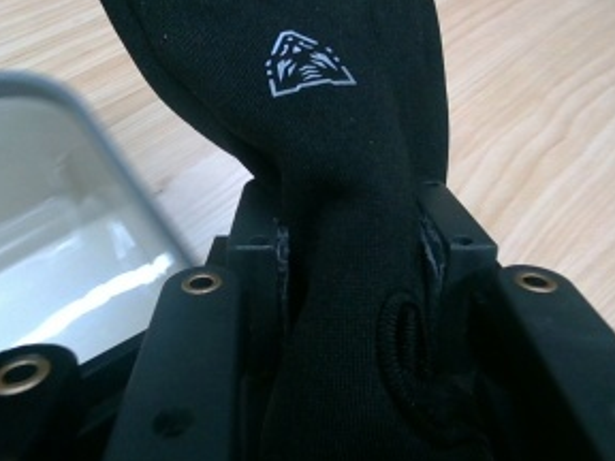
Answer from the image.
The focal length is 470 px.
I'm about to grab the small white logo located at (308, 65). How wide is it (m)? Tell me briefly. Just about 0.015 m.
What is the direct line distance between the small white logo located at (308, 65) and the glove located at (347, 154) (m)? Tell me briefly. It's about 0.022 m.
